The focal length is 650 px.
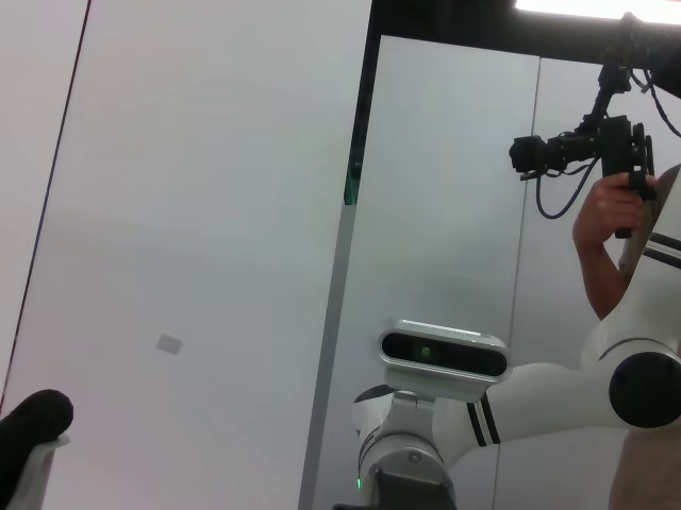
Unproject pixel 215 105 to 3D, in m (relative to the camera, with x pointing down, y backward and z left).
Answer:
(-0.191, -0.815, 0.148)

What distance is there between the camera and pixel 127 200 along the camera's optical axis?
786mm

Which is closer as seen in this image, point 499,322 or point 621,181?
point 621,181

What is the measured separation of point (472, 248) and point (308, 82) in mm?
513

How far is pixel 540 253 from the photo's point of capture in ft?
3.973

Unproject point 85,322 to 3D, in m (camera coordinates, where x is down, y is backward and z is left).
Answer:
(0.076, -0.763, 0.289)

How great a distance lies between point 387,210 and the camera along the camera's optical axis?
119.7 centimetres

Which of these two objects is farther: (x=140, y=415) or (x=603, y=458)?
(x=603, y=458)

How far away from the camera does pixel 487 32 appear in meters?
2.587

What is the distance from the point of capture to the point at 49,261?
2.493 ft

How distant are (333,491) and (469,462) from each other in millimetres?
250

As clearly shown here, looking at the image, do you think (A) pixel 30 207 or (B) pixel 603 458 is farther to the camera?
(B) pixel 603 458

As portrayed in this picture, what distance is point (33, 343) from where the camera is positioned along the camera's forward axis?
74.8cm

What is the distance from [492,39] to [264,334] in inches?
84.58

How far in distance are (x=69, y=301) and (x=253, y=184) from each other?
0.257m

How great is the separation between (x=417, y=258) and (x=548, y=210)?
10.41 inches

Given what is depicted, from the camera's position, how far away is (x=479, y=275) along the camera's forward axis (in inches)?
47.10

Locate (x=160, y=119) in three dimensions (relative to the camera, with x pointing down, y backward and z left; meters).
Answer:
(-0.171, -0.804, 0.214)

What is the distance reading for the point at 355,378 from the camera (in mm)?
1154

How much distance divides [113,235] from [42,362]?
166 mm

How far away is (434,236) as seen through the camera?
1.198m
